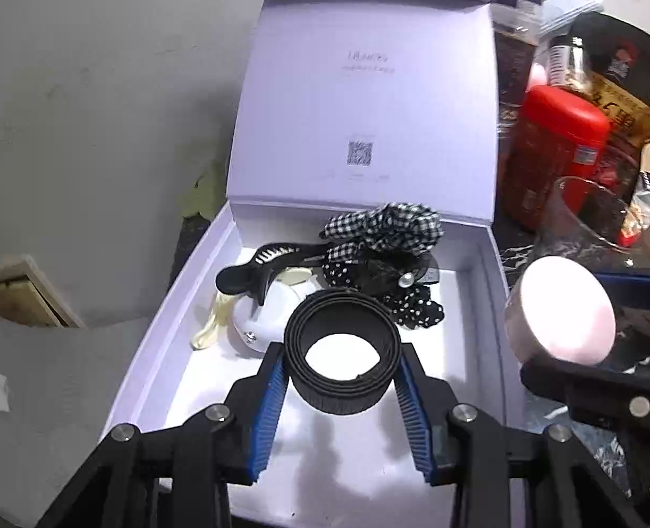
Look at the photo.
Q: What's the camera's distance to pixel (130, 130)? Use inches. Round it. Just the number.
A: 15
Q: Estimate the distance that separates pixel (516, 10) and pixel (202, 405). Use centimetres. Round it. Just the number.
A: 44
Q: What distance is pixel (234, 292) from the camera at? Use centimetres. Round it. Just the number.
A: 21
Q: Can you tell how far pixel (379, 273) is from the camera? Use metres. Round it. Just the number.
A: 0.22
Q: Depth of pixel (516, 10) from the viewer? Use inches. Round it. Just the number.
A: 8
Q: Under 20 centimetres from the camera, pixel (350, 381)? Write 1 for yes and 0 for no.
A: 1
